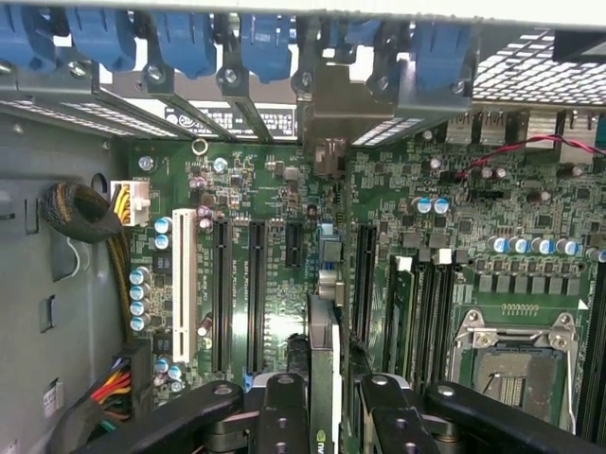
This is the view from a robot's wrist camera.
Q1. For this image, determine the depth of the spot at pixel (42, 298). A rough figure will do. Reply in plain English.
A1. 154 millimetres.

Q2. How far is the spot at pixel (85, 208) from where the picture was taken? A rough figure will do. Reply in plain English.
A2. Maybe 161 millimetres.

Q3. Please verify whether the lens is less than 380 millimetres from the spot at pixel (582, 404). Reply YES or NO.
A3. YES

Q4. The spot at pixel (284, 173) — depth? A rough figure will do. Reply in plain English.
A4. Around 210 millimetres.

Q5. Calculate the distance from the spot at pixel (365, 114) to the spot at pixel (582, 404). A rough figure will do. Reply in plain English.
A5. Approximately 241 millimetres.

Q6. what depth is the spot at pixel (415, 352) at
A rough figure will do. Reply in plain English.
A6. Roughly 221 millimetres.

Q7. How far is the spot at pixel (182, 101) away from the spot at pixel (42, 298)? A rough figure will do. Reply in plain English.
A7. Estimated: 107 millimetres.

